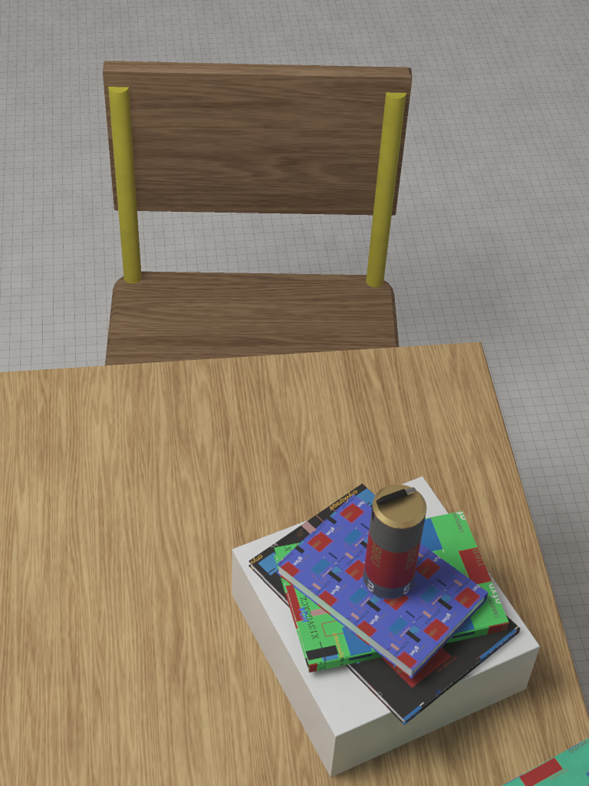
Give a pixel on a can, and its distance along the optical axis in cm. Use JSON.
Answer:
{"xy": [393, 543], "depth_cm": 132.5}

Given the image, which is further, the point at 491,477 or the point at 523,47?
the point at 523,47

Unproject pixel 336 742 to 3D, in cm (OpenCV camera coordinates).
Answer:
(4.2, 35.0, 135.6)

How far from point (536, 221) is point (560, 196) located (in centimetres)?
10.7

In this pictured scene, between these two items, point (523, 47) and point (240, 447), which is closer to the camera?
point (240, 447)

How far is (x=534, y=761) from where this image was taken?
1435 mm

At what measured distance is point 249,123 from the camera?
189.3 cm

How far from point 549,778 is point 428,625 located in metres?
0.229

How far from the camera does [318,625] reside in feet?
4.591

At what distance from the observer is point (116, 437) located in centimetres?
170.6

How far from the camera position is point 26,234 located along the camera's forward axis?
2.846m

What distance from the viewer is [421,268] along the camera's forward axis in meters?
2.822

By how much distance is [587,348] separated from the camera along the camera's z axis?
2686 mm

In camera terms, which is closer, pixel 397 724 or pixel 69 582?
pixel 397 724

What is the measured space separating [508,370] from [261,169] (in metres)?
0.873

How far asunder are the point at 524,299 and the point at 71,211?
3.212 feet

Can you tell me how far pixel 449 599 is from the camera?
1.406m

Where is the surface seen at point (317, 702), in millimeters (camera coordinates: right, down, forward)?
(24, 313, 1369)
